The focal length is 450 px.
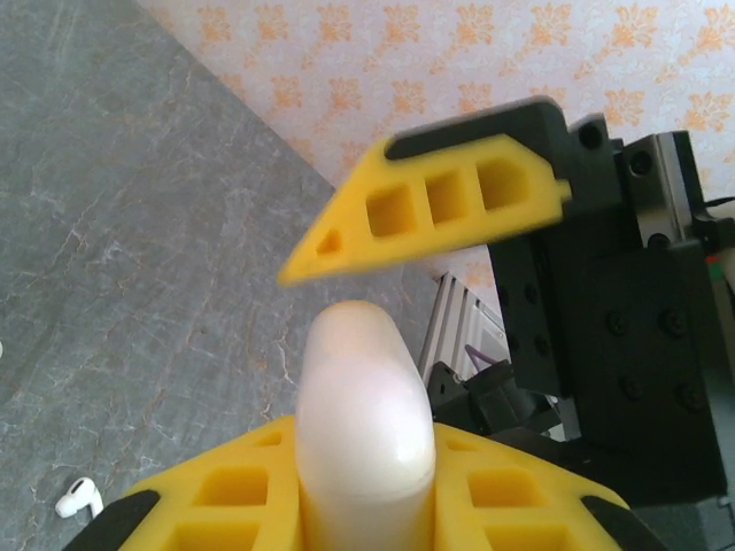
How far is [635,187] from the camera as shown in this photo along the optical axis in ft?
0.370

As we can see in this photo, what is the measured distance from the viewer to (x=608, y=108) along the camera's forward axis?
585 millimetres

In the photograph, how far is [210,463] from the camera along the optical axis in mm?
70

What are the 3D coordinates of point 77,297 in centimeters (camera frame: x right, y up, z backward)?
(-21.8, -1.6, -34.4)

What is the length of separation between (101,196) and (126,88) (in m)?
0.177

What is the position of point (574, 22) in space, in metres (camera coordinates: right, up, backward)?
(0.260, 0.310, -0.546)

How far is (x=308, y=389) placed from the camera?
6.9 cm

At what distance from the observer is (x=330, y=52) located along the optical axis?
63.9 centimetres

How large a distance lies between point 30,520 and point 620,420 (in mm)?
310

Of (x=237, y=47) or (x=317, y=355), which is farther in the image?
(x=237, y=47)

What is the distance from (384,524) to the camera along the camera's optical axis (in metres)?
0.062

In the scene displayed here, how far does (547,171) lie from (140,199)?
0.429m

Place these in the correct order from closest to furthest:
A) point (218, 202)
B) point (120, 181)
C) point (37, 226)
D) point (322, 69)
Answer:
point (37, 226), point (120, 181), point (218, 202), point (322, 69)

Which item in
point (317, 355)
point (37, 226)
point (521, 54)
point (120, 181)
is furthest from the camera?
point (521, 54)

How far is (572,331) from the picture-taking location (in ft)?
0.434

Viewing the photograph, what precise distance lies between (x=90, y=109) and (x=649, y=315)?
1.724 ft

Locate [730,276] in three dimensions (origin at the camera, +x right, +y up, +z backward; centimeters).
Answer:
(8.8, 0.0, -10.7)

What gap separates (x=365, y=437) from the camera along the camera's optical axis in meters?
0.062

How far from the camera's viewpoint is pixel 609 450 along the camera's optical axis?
12.2cm

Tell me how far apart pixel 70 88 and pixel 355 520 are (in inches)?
21.44

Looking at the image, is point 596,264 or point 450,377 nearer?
point 596,264

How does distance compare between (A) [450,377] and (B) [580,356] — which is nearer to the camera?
(B) [580,356]

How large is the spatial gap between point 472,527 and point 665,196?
0.092m
